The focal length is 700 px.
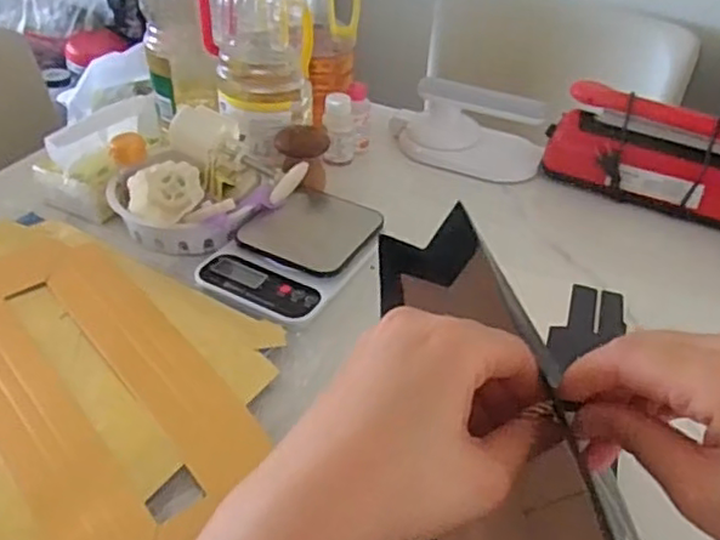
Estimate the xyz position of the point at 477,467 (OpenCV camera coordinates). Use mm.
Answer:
(42, 71, 254)

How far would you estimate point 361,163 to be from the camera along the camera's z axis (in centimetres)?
87.3

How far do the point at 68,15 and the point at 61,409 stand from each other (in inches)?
41.29

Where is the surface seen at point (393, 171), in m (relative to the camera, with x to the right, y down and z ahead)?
(0.043, -0.123, 0.875)

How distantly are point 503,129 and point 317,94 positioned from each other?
235 millimetres

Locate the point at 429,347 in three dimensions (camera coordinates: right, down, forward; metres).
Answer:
(0.025, 0.028, 0.254)

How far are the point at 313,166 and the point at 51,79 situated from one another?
2.631 ft

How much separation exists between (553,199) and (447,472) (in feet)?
2.166

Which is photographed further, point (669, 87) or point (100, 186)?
point (669, 87)

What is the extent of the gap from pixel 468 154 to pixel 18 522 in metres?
0.621

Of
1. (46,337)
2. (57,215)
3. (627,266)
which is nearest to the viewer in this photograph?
(46,337)

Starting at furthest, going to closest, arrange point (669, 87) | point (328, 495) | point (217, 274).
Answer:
1. point (669, 87)
2. point (217, 274)
3. point (328, 495)

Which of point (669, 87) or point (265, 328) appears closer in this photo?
point (265, 328)

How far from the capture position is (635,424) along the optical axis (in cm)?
27.3

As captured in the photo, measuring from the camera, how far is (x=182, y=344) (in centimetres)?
60.6

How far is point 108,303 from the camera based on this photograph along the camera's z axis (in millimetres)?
639

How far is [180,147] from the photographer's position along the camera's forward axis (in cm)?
75.3

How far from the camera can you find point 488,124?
871mm

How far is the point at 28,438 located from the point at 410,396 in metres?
0.389

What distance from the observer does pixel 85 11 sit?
1365mm

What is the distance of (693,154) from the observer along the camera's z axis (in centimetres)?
75.3

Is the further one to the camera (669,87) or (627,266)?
(669,87)

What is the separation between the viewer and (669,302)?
845 mm
